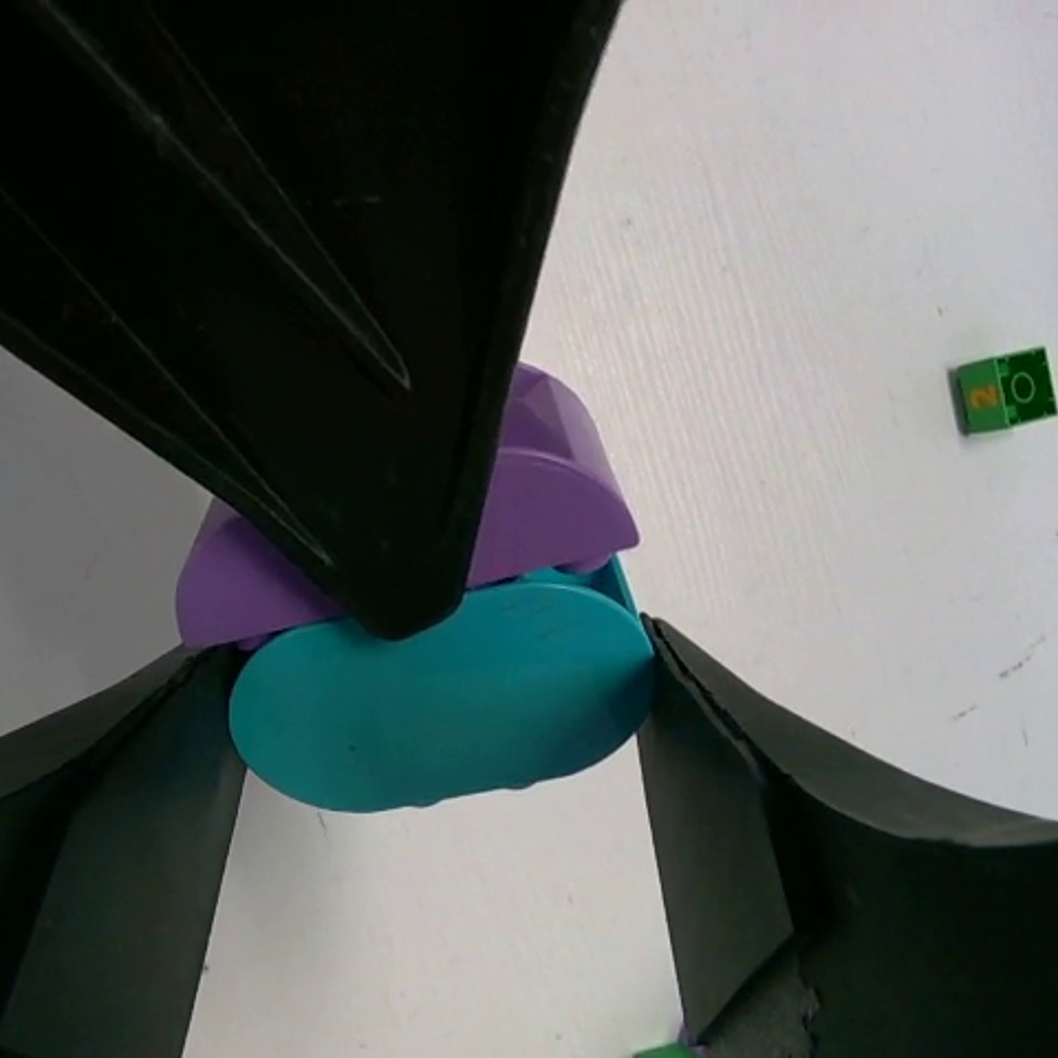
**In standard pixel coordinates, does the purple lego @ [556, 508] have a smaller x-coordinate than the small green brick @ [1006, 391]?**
yes

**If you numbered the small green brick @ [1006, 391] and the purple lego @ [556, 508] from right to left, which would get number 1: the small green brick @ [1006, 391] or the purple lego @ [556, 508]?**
the small green brick

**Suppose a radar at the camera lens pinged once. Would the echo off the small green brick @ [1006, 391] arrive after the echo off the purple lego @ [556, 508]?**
yes

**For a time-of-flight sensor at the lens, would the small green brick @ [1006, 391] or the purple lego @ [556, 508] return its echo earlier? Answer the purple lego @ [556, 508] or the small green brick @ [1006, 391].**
the purple lego

